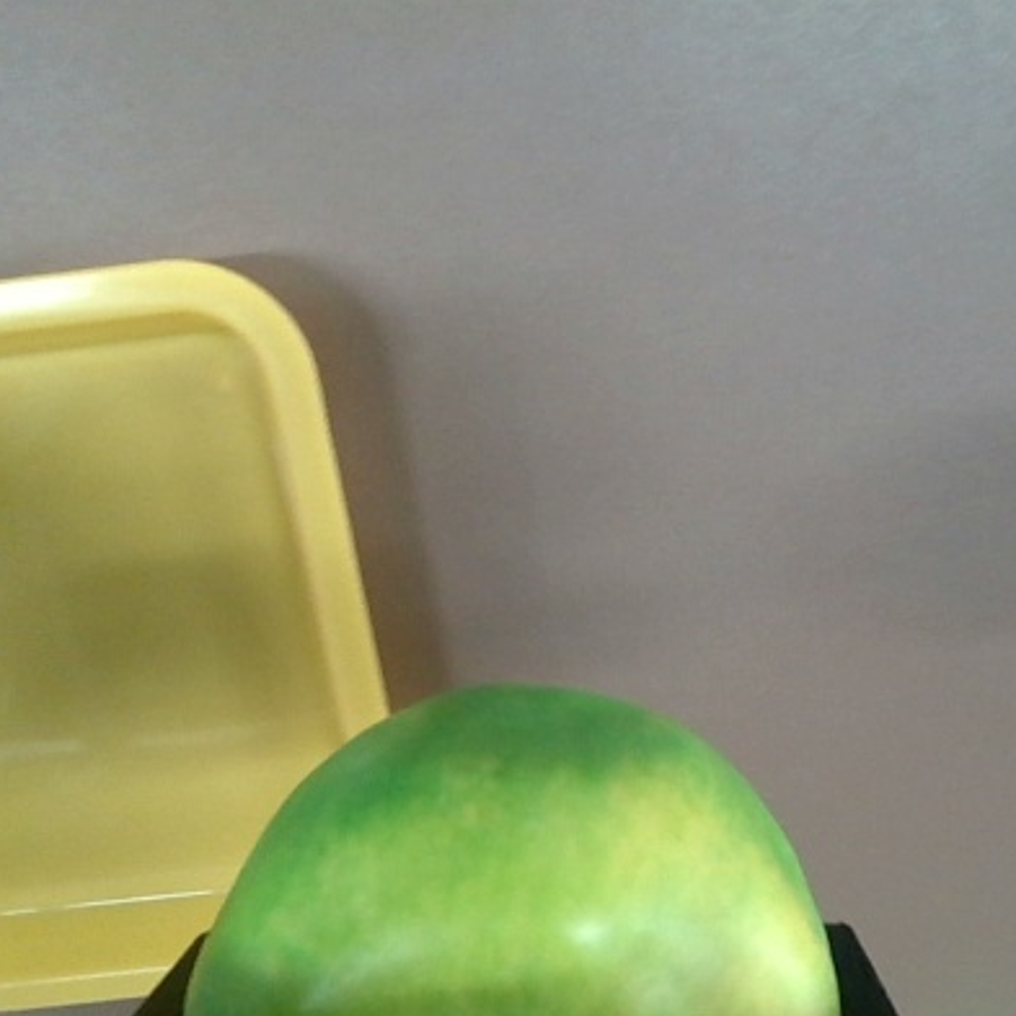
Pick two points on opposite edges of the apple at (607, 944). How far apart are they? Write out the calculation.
Physical span ~ 7.4 cm
Opposite edges: (205, 944), (825, 944)
Span in the image = 825 - 205 = 620 px
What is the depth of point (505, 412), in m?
0.329
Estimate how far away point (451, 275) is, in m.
0.313
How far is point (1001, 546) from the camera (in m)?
0.353
